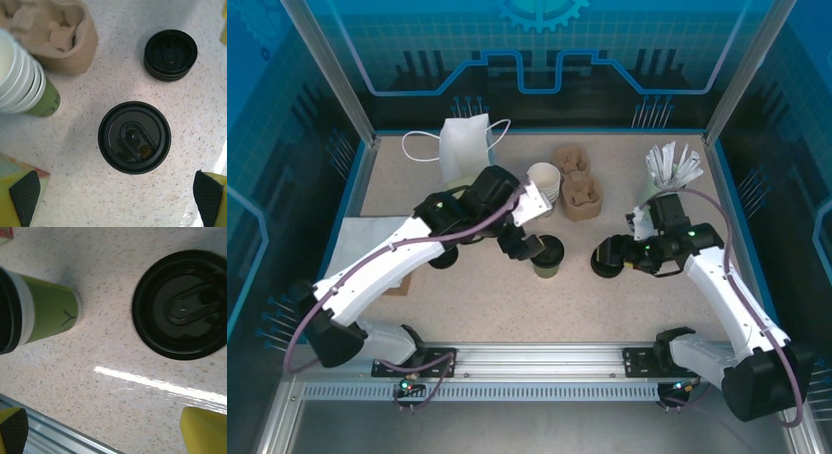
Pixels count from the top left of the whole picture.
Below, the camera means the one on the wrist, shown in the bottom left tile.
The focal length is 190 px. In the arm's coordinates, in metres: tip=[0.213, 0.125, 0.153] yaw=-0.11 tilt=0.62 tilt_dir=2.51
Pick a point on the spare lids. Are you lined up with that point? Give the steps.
Spare lids: at (189, 305)
Going straight down, the gripper lands at: (169, 357)
Error right in the picture ≈ 0.021 m
Error up in the picture ≈ 0.057 m
Picture right, in the arm's axes = (cos(yaw), sin(yaw)) = (cos(-0.11), sin(-0.11)) = (0.994, -0.110)
Picture up, in the arm's axes = (-sin(yaw), cos(yaw)) = (0.110, 0.994)
Move = error right × picture right + error up × picture up = 0.021 × (0.994, -0.110) + 0.057 × (0.110, 0.994) = (0.027, 0.054) m
New position = tip + move = (0.213, 0.125) + (0.027, 0.054) = (0.240, 0.179) m
Length of the move = √(0.027² + 0.054²) = 0.060 m
Lined up (within 0.02 m)? 0.060 ≥ 0.02, so no
